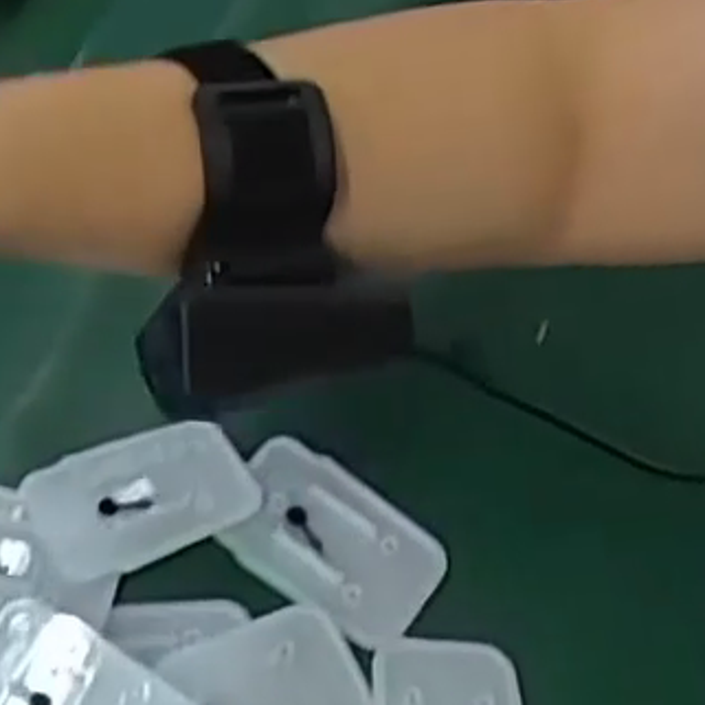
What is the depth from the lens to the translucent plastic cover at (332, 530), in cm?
39.9
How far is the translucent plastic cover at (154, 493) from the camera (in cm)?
40.0
